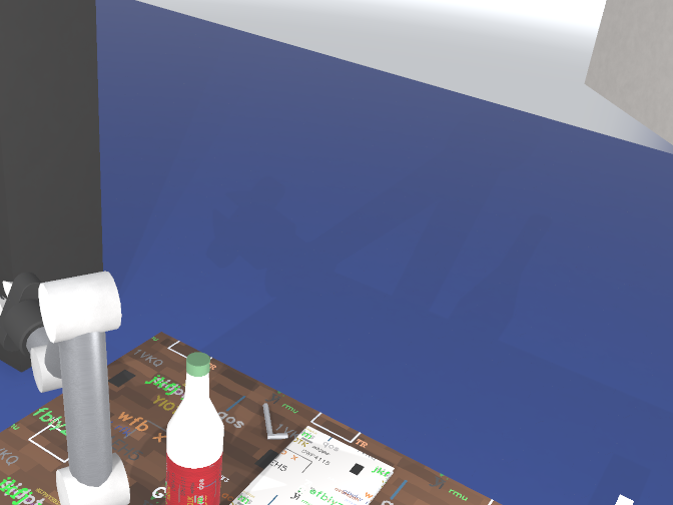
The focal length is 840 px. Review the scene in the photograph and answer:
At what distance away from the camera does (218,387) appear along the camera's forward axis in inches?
58.92

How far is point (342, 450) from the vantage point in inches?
54.17

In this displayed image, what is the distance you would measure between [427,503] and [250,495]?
27.5 cm

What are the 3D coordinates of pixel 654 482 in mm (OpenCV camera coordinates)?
(926, 670, 2452)

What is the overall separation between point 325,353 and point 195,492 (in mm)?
1701

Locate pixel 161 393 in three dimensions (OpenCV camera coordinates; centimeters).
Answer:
(-30.6, 24.7, 146.4)

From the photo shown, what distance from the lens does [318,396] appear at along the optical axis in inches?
103.22

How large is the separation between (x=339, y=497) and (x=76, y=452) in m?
0.431

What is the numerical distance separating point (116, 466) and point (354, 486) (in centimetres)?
39.7

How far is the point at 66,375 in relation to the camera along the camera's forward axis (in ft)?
3.243

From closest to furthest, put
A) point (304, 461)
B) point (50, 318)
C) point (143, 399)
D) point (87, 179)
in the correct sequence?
point (50, 318), point (304, 461), point (143, 399), point (87, 179)

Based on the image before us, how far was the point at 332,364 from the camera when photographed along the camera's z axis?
2.775 meters

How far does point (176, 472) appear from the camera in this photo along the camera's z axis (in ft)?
3.671

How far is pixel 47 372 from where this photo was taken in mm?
1249

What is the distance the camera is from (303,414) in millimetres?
1459

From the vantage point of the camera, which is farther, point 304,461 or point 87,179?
point 87,179

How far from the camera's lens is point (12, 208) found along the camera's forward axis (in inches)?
90.52

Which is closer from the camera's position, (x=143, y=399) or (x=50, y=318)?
(x=50, y=318)

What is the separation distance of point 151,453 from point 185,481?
233 millimetres

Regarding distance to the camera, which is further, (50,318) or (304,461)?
(304,461)

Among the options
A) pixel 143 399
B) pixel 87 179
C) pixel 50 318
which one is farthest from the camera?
pixel 87 179

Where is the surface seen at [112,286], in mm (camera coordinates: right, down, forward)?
(-259, 39, 965)

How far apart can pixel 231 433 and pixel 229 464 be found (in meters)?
0.073
